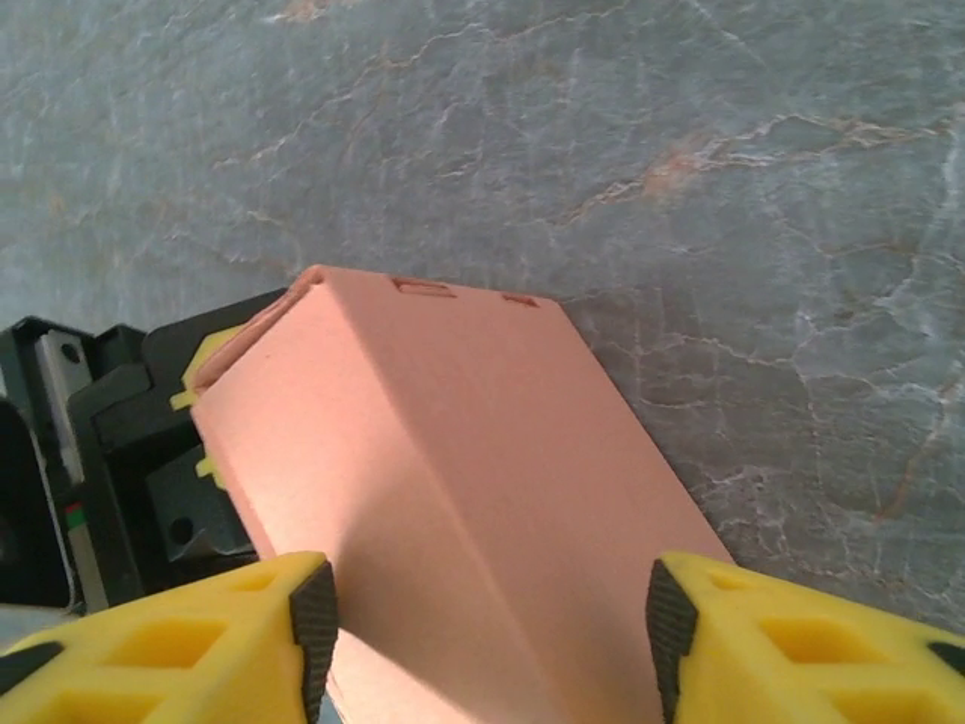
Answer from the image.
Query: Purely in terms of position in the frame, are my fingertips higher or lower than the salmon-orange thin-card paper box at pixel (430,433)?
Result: lower
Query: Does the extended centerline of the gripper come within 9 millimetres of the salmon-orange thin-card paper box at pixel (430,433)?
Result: no
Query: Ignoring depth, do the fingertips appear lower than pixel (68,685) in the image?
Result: no
